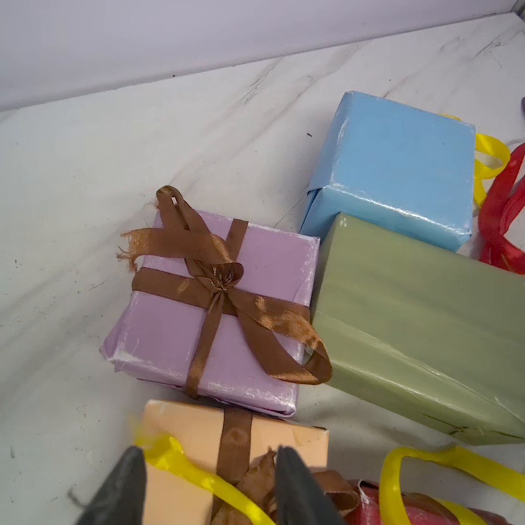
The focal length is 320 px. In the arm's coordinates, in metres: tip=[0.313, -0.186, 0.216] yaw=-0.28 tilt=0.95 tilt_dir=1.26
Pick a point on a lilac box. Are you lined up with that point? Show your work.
Lilac box: at (171, 327)
Where the gripper would land if it went straight down: (209, 464)
Gap right in the picture ≈ -0.028 m
Gap up in the picture ≈ 0.082 m
Picture right, in the arm's axes = (cos(yaw), sin(yaw)) = (cos(-0.28), sin(-0.28)) = (0.961, -0.276)
Picture up, in the arm's axes = (-sin(yaw), cos(yaw)) = (0.276, 0.961)
Move = gap right * picture right + gap up * picture up = -0.028 * (0.961, -0.276) + 0.082 * (0.276, 0.961) = (-0.004, 0.087) m
New position = tip + move = (0.313, -0.186) + (-0.004, 0.087) = (0.309, -0.099) m
Distance to move = sqrt((-0.004)^2 + 0.087^2) = 0.087 m
Lined up (within 0.02 m)? 0.087 >= 0.02, so no
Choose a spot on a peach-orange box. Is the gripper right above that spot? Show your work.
Peach-orange box: at (186, 496)
Where the gripper would land if it went straight down: (209, 464)
Gap right in the picture ≈ -0.014 m
Gap up in the picture ≈ -0.017 m
Picture right, in the arm's axes = (cos(yaw), sin(yaw)) = (cos(-0.28), sin(-0.28)) = (0.961, -0.276)
Picture up, in the arm's axes = (-sin(yaw), cos(yaw)) = (0.276, 0.961)
Move = gap right * picture right + gap up * picture up = -0.014 * (0.961, -0.276) + (-0.017) * (0.276, 0.961) = (-0.018, -0.012) m
New position = tip + move = (0.313, -0.186) + (-0.018, -0.012) = (0.295, -0.198) m
Distance to move = sqrt((-0.018)^2 + (-0.012)^2) = 0.022 m
Lined up (within 0.02 m)? 0.022 >= 0.02, so no
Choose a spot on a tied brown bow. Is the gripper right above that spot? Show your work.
Tied brown bow: at (216, 284)
Where the gripper would land if it went straight down: (209, 464)
Gap right in the picture ≈ 0.005 m
Gap up in the picture ≈ 0.112 m
Picture right, in the arm's axes = (cos(yaw), sin(yaw)) = (cos(-0.28), sin(-0.28)) = (0.961, -0.276)
Picture up, in the arm's axes = (-sin(yaw), cos(yaw)) = (0.276, 0.961)
Move = gap right * picture right + gap up * picture up = 0.005 * (0.961, -0.276) + 0.112 * (0.276, 0.961) = (0.036, 0.106) m
New position = tip + move = (0.313, -0.186) + (0.036, 0.106) = (0.349, -0.080) m
Distance to move = sqrt(0.036^2 + 0.106^2) = 0.112 m
Lined up (within 0.02 m)? 0.112 >= 0.02, so no
